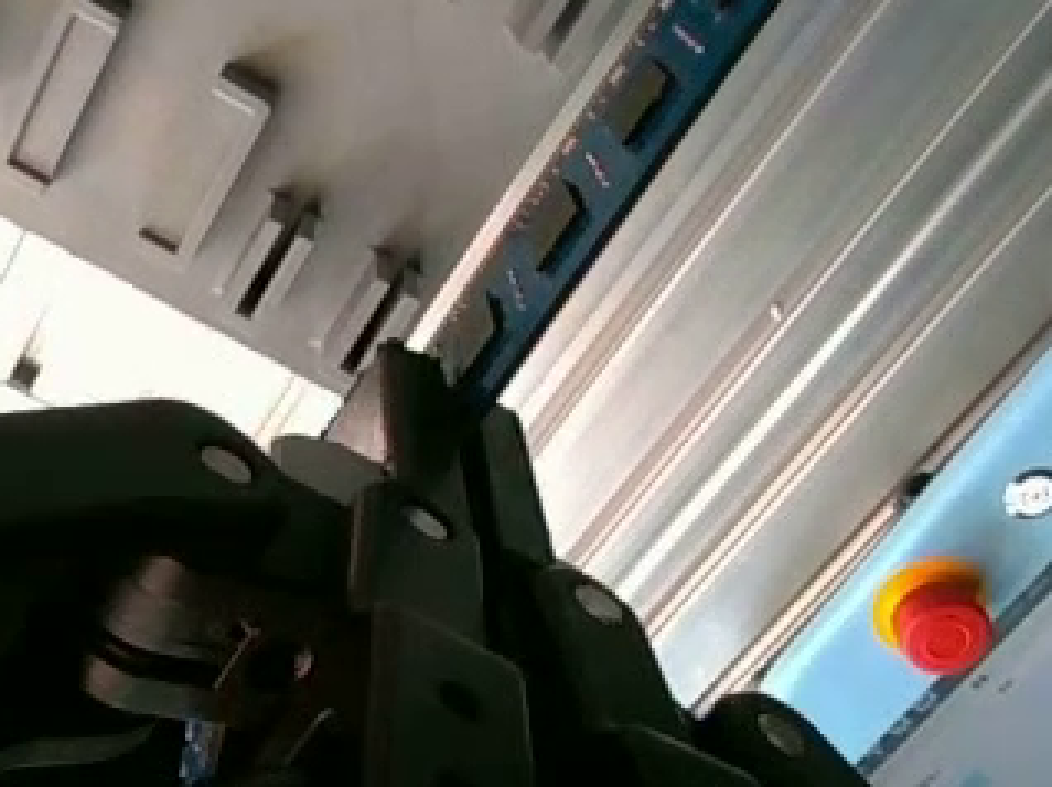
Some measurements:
<question>How broad is the red button, in cm? Return JSON.</question>
<answer>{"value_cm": 2.8}</answer>
<question>What's the camera's distance to the red button, in cm? Return JSON.</question>
<answer>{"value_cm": 41.1}</answer>
